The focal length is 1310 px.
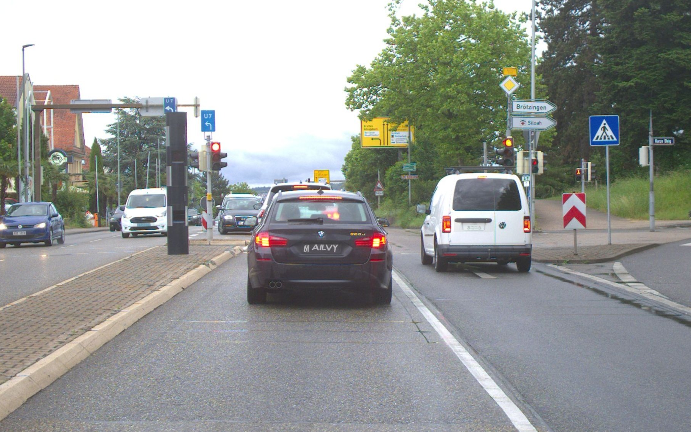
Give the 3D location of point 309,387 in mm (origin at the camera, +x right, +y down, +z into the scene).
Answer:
(-271, 1295, 9995)

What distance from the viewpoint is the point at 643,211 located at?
6534 centimetres

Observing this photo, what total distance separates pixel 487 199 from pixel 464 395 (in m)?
14.0

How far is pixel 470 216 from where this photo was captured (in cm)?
2330

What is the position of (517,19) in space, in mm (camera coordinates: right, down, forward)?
(8874, -10061, 67670)

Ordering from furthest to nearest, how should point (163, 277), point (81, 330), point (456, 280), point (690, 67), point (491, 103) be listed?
point (690, 67) > point (491, 103) > point (456, 280) > point (163, 277) > point (81, 330)

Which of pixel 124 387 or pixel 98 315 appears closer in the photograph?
pixel 124 387

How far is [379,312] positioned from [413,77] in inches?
2289

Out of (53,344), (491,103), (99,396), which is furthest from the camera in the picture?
(491,103)

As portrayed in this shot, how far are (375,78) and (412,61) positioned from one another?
324 centimetres

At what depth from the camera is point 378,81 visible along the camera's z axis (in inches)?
2869

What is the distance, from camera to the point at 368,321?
14826mm

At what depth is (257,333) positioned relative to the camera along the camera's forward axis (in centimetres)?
1371

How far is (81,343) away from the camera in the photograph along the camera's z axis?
1149 cm

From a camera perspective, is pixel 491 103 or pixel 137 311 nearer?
pixel 137 311

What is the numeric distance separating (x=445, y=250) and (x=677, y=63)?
53.1 meters

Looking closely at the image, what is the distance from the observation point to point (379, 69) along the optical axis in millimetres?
75579

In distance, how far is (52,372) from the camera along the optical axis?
32.3 ft

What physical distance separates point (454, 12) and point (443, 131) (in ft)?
21.0

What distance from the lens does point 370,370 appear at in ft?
36.0

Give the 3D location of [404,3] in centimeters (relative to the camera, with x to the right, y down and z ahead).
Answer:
(320, -1149, 7129)

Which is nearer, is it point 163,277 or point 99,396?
point 99,396

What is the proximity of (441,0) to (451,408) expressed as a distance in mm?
64204
